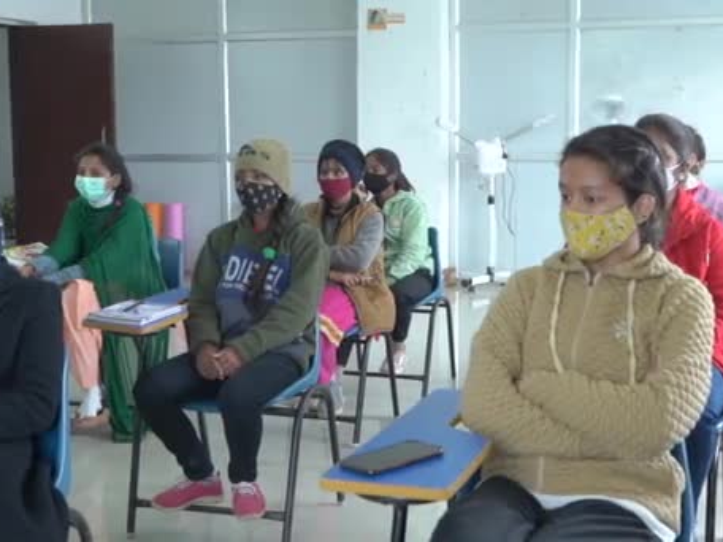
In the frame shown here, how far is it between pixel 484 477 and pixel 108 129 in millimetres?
6405

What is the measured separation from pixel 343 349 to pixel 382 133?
3847mm

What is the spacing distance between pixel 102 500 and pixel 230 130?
18.0 feet

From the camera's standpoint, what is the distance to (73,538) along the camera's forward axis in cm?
318

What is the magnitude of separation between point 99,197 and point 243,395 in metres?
1.44

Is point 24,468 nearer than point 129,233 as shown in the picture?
Yes

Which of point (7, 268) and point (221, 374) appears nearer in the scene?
point (7, 268)

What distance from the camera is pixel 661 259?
2.09 m

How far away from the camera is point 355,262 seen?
3.93 metres

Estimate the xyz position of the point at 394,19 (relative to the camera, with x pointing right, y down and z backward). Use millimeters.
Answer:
(236, -1824, -7779)

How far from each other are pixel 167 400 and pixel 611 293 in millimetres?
1446

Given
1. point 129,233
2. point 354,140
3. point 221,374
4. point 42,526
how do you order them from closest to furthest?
point 42,526
point 221,374
point 129,233
point 354,140

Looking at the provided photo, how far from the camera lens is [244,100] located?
8573 mm

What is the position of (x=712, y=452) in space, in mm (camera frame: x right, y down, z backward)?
(831, 429, -2540)

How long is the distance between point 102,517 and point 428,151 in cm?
506

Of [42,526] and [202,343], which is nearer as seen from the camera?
[42,526]

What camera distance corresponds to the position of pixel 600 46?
7.72 meters

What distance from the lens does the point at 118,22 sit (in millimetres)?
8777

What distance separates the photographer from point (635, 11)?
7.61m

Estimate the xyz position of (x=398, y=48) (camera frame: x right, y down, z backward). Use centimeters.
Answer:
(27, -162, -781)

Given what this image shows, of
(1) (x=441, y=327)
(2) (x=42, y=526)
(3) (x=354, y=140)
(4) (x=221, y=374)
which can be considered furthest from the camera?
(3) (x=354, y=140)

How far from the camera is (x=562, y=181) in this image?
212cm

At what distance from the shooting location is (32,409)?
1.98 m
